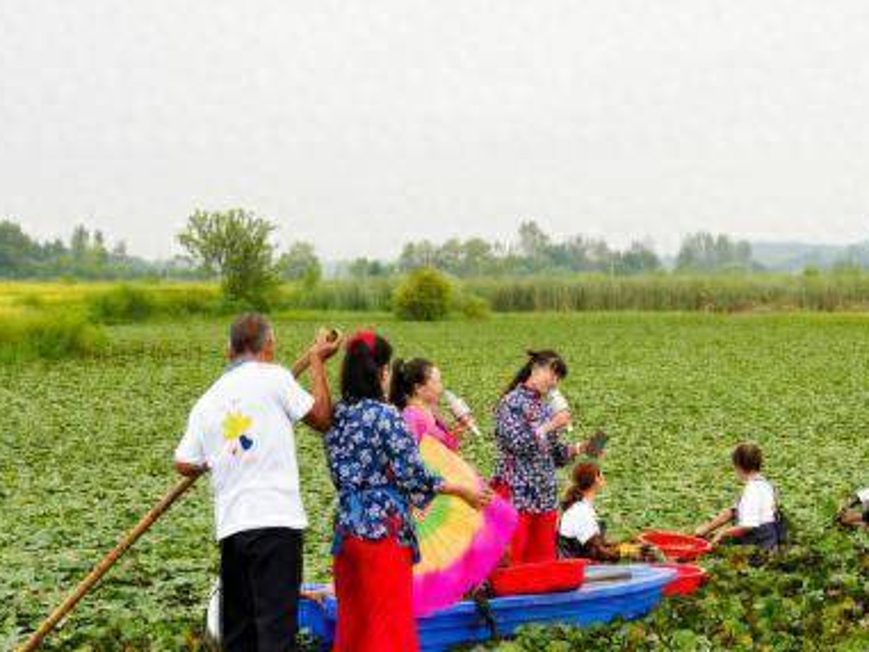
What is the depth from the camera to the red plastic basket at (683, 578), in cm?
875.8
